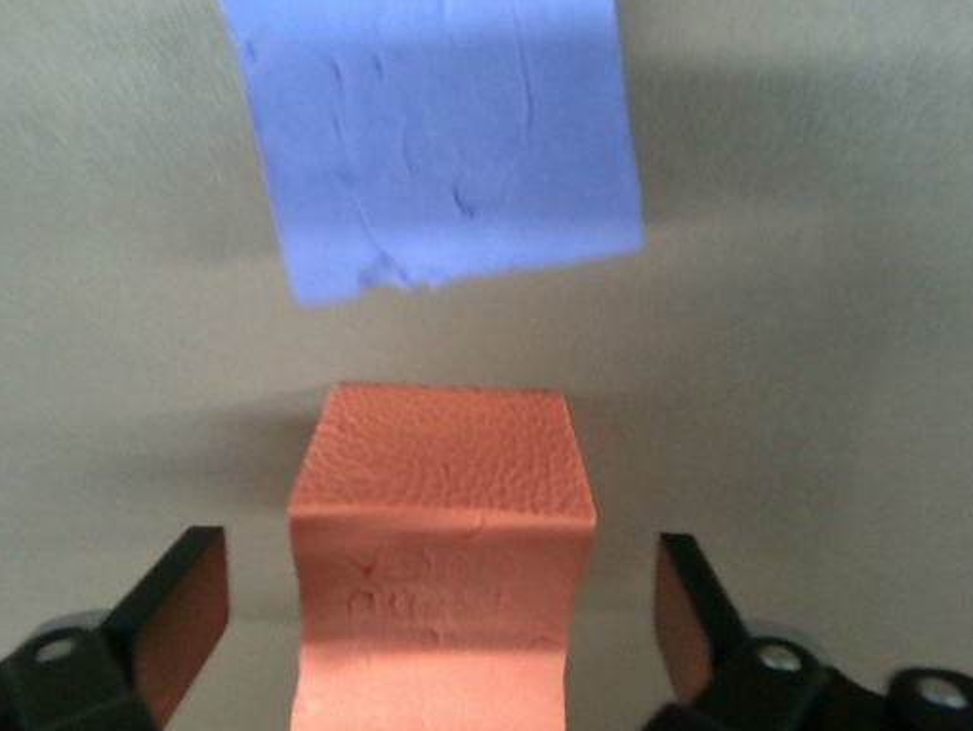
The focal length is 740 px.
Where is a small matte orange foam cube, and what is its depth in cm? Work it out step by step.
Pixel: (441, 512)
Endpoints: (296, 564), (584, 564)
Size in pixels = 584 − 296 = 288 px
Actual size ≈ 5.6 cm
Distance from the camera = focal length × actual size ÷ size in pixels = 740 × 5.6 ÷ 288 = 14.4 cm
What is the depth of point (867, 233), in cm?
18.9
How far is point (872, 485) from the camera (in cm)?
20.9
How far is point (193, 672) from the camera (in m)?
0.135
